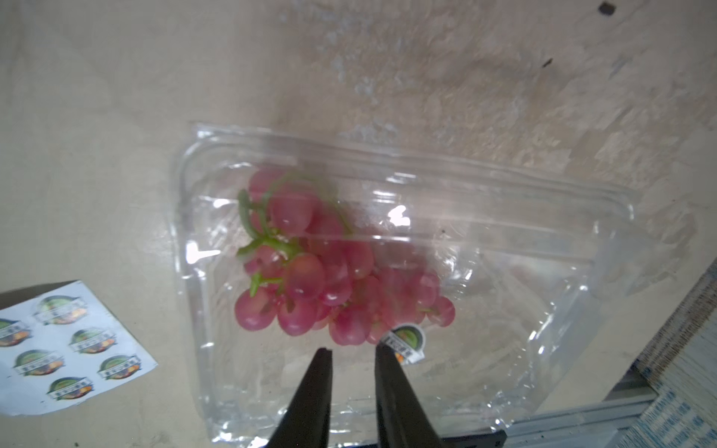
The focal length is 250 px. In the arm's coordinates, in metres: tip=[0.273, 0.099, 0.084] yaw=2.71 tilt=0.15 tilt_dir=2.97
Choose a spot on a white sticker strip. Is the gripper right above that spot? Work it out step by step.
White sticker strip: at (108, 335)
Where the gripper would land: (346, 299)
Offset right in the image ≈ -0.151 m
Offset up in the image ≈ -0.045 m
Image right, in the arm's axes = (cos(yaw), sin(yaw)) = (cos(2.71), sin(2.71)) = (-0.908, 0.418)
Image up, in the arm's axes = (-sin(yaw), cos(yaw)) = (-0.418, -0.908)
Move = offset right × image right + offset up × image up = -0.151 × (-0.908, 0.418) + (-0.045) × (-0.418, -0.908) = (0.156, -0.022) m
Goal = tip + move = (0.273, 0.099) + (0.156, -0.022) = (0.429, 0.077) m
Distance to move = √(0.156² + (-0.022)²) = 0.158 m
Lined up (within 0.02 m)? 0.158 ≥ 0.02, so no
